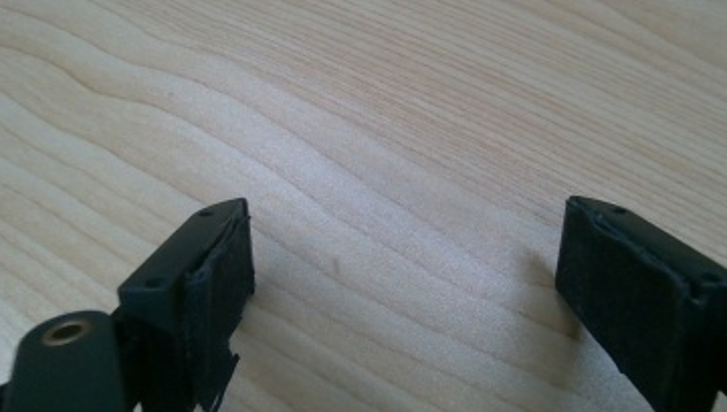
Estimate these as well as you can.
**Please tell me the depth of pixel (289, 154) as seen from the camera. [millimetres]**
123

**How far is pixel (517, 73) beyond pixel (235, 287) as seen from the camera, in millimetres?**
58

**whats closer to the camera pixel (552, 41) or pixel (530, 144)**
pixel (530, 144)

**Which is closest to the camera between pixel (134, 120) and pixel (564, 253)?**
pixel (564, 253)

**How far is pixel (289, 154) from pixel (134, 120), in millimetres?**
49

